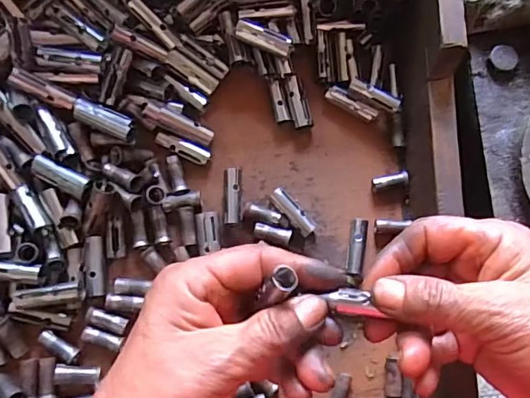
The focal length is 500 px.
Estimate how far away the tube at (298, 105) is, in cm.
35.0
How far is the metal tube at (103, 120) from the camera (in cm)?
31.1
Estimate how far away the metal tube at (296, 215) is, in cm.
33.9
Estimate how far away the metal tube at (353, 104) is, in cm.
35.7
